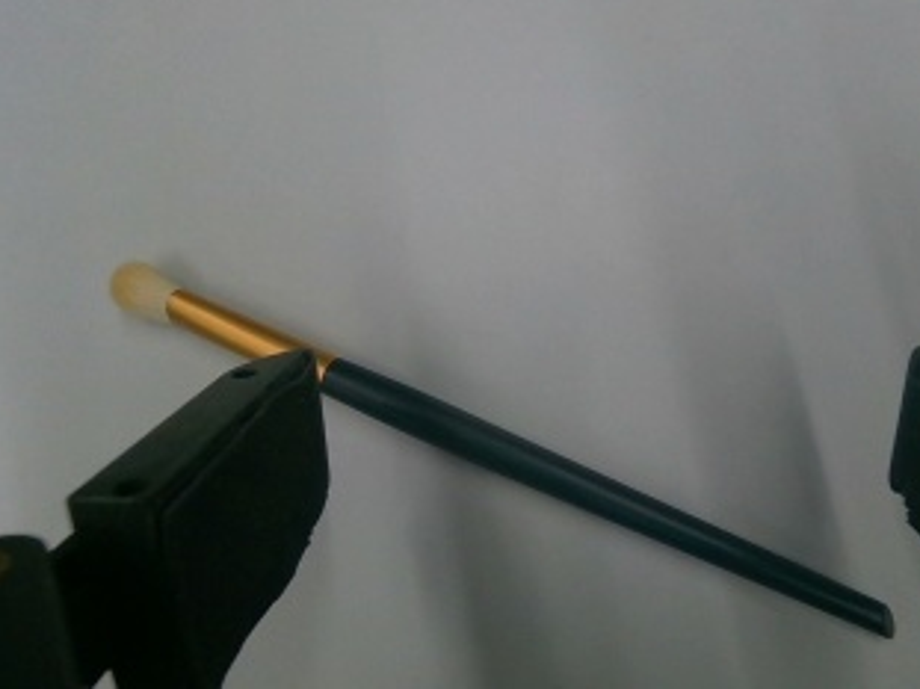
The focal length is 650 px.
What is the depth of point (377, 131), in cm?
13.3
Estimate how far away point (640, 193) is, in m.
0.127
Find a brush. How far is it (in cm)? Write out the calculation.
Position in the image: (516, 453)
Opposite edges: (113, 277), (892, 622)
Apparent size = √((892 − 113)² + (622 − 277)²) = 852 px
Actual size ≈ 16.1 cm
Distance = focal length × actual size / apparent size = 650 × 16.1 / 852 = 12.3 cm
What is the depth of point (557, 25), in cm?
13.3
